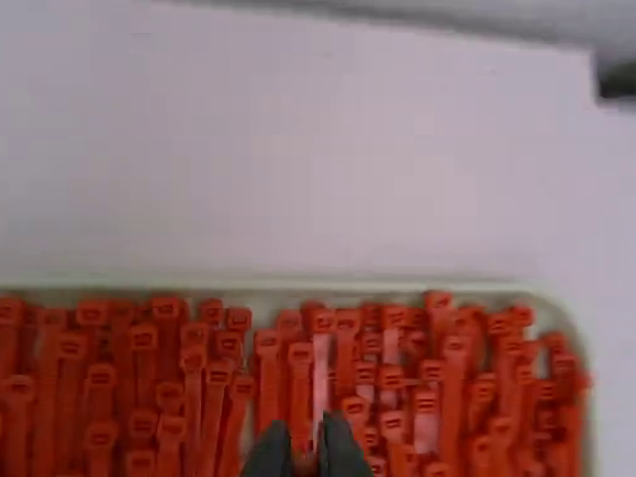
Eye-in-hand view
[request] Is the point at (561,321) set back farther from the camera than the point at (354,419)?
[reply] yes
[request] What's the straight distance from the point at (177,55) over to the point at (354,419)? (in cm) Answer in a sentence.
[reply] The Euclidean distance from the point at (177,55) to the point at (354,419) measures 15.8 centimetres.
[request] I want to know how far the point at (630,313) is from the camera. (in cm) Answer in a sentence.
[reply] The point at (630,313) has a depth from the camera of 23.6 centimetres.
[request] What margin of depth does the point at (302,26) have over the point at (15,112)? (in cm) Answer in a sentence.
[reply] Compared with the point at (15,112), the point at (302,26) is farther from the lens by 3.9 centimetres.
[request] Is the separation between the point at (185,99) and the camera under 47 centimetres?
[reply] yes
